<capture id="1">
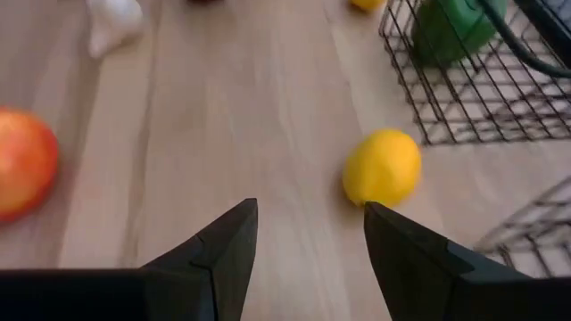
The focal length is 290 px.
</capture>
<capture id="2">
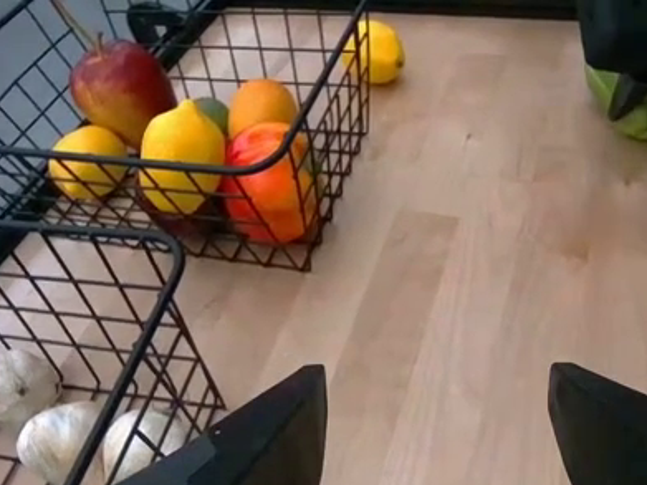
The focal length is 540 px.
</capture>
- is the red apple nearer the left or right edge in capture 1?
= left
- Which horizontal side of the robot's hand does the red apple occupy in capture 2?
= left
